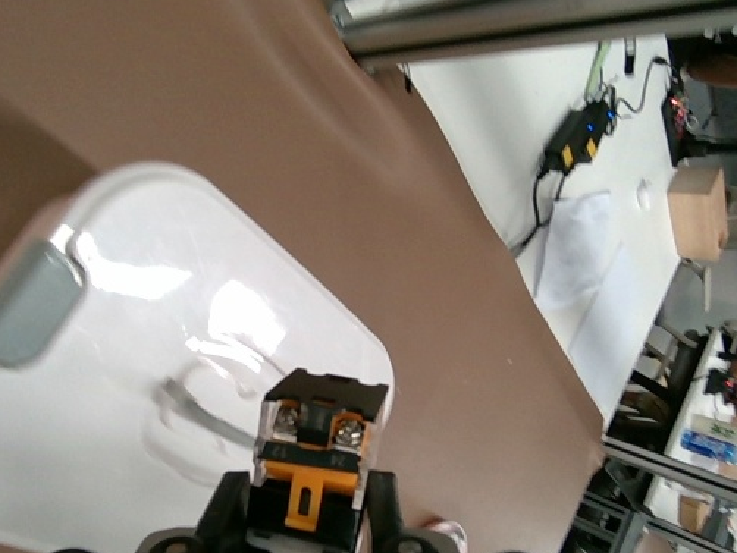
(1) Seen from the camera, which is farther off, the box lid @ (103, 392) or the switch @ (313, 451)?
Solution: The box lid sits farther back.
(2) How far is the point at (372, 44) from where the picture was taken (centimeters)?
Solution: Roughly 57.0 cm.
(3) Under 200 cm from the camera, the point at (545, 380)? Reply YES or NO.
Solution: YES
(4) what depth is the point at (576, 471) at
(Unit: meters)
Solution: Around 1.260 m.
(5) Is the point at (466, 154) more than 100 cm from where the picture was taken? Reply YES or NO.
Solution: NO
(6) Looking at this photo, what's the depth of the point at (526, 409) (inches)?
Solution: I'd estimate 40.8 in.
